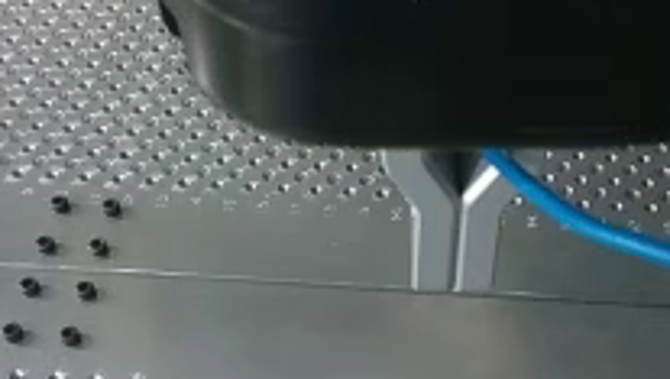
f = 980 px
**What's the z-distance of pixel <124, 221> from the camera (millimeters)?**
577

**Pixel <137, 66> or pixel <21, 221>: which one is farther away from the camera?**
pixel <137, 66>

**whats closer to the camera pixel <199, 118> or pixel <415, 374>**
pixel <415, 374>

**Depth comparison between pixel <114, 332> and pixel <205, 137>: which is farther?**
pixel <205, 137>

